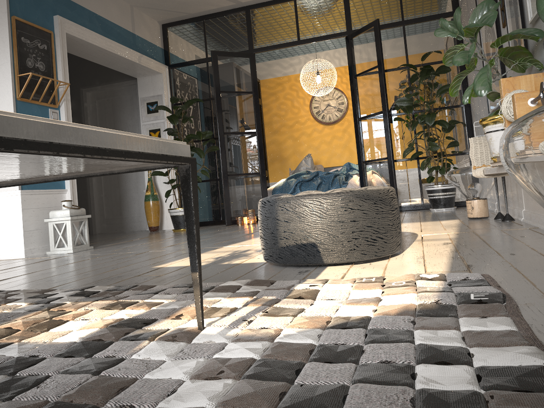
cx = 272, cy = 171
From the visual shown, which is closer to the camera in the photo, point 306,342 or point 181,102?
point 306,342

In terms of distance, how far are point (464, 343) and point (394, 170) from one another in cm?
466

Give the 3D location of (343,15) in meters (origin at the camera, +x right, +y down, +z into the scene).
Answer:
(0.94, -2.04, 6.13)

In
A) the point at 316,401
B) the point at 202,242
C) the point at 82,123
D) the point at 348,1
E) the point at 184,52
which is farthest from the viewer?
the point at 82,123

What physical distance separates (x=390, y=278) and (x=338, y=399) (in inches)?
37.9

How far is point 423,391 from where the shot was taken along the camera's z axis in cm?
79

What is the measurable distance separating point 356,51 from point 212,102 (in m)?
2.11

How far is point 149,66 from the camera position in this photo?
21.0 feet

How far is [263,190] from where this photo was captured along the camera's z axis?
6.36 m

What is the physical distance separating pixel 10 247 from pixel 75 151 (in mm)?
3960

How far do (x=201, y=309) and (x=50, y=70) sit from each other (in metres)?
4.19

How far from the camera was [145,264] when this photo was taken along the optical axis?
286 centimetres

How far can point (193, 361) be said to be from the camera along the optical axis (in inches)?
38.5

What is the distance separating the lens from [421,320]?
1.14 metres

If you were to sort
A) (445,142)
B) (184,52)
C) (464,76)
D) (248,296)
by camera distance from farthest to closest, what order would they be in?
(184,52) → (445,142) → (464,76) → (248,296)

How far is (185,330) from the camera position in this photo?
1.21 meters

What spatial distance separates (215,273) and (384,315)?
1.23 meters

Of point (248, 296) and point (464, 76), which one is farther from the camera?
point (464, 76)

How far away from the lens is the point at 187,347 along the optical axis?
109 centimetres

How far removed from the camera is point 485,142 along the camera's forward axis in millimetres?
3390

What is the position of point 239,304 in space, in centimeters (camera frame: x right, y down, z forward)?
(-10, 41, 146)

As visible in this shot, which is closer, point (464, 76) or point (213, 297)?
point (213, 297)

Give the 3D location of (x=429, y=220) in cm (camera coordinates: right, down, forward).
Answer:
(138, 43, 413)
